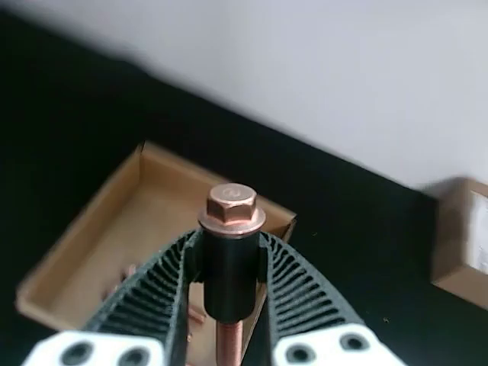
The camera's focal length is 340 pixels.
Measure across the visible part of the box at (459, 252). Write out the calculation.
True size ~ 12.2 cm
Edge pixels: (459, 179), (459, 296)
Size in pixels = 296 - 179 = 117 px
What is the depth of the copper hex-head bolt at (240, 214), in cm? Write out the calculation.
True size ~ 2.1 cm
Edge pixels: (206, 200), (262, 224)
Size in pixels = sqrt((262 - 206)**2 + (224 - 200)**2) = 61 px
Depth = focal length * true size / size in pixels = 340 * 2.1 / 61 = 11.7 cm
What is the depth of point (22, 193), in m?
0.328
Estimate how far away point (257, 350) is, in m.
0.281
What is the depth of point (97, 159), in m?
0.366
